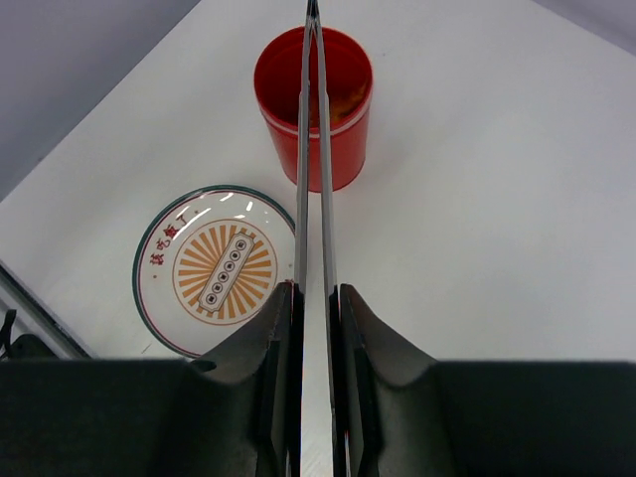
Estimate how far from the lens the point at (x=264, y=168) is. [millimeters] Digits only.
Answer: 482
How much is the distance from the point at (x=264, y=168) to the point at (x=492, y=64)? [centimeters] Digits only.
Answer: 32.1
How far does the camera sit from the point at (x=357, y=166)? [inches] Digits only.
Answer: 17.6
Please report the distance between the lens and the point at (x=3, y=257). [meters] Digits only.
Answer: 0.477
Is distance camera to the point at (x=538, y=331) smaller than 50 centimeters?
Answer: yes
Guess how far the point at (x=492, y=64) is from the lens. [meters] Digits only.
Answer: 0.496
